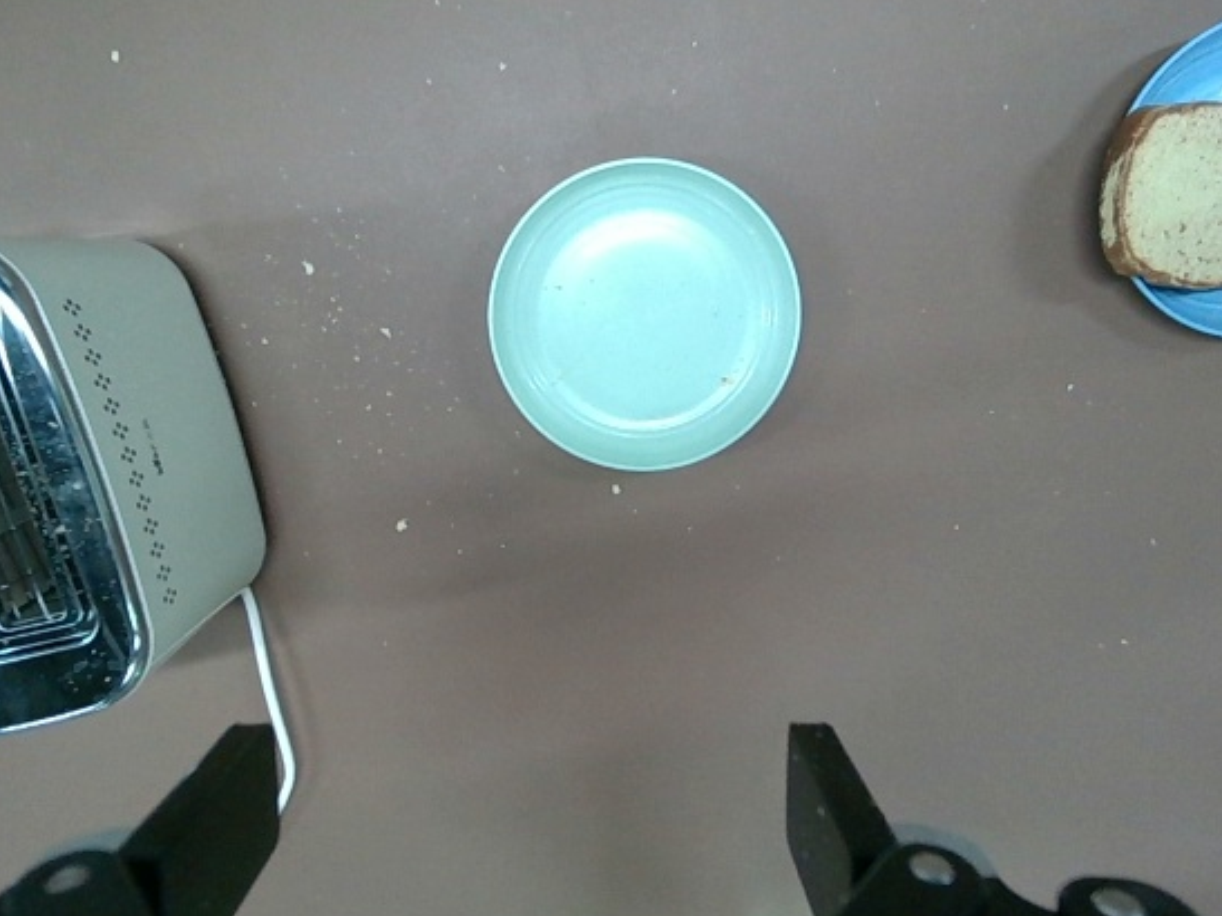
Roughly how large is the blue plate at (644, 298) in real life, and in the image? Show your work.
Real span ~ 19.8 cm
Edge pixels: (645, 159), (645, 470)
Span in the image = 470 - 159 = 311 px
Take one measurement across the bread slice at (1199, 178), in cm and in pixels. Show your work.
Real span ~ 10.7 cm
Edge pixels: (1199, 103), (1199, 287)
Span in the image = 287 - 103 = 184 px
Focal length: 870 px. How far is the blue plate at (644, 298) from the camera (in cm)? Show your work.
Depth = focal length * real span / span in the image = 870 * 19.8 / 311 = 55.4 cm
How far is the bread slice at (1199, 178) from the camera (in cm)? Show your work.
Depth = focal length * real span / span in the image = 870 * 10.7 / 184 = 50.6 cm
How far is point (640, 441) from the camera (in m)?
0.574
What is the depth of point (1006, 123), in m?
0.543
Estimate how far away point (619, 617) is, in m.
0.610
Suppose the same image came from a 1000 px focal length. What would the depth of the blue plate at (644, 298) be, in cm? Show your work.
Depth = focal length * real span / span in the image = 1000 * 19.8 / 311 = 63.7 cm
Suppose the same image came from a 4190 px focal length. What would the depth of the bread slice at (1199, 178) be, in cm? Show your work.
Depth = focal length * real span / span in the image = 4190 * 10.7 / 184 = 243.7 cm
